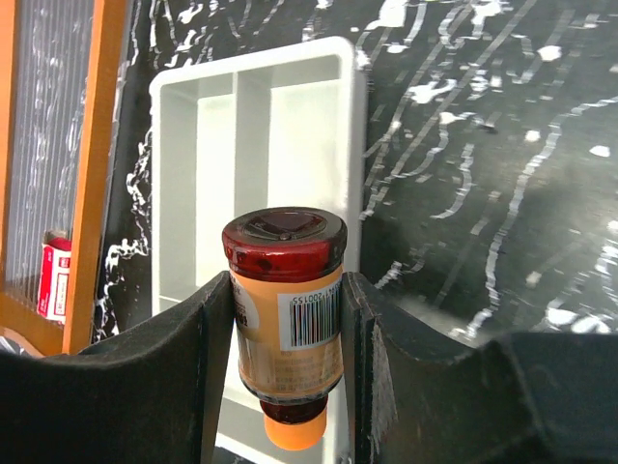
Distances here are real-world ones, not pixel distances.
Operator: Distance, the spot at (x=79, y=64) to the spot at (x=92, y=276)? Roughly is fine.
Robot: Around 8 inches, point to point.
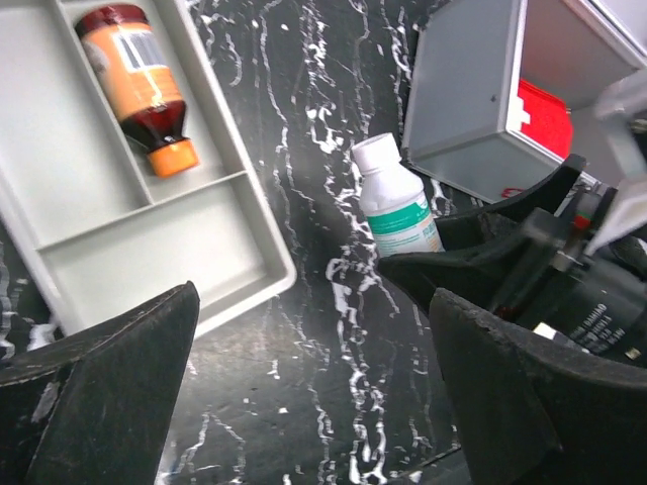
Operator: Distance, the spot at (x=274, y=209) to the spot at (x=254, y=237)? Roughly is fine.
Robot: Around 1 inch, point to point.
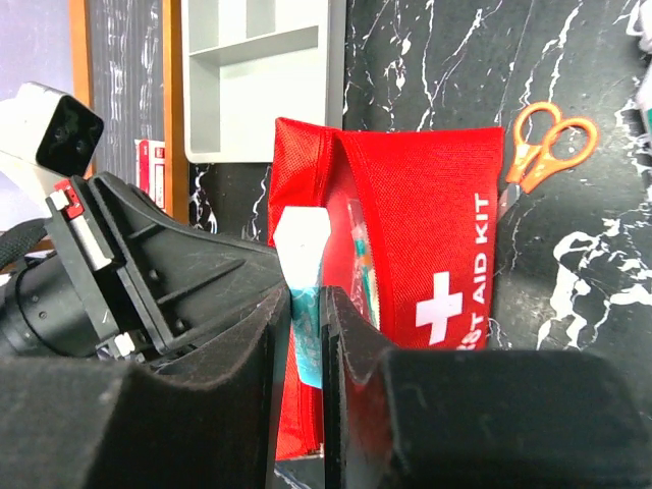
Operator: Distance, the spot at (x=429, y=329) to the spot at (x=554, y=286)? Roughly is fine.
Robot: Around 3 inches, point to point.
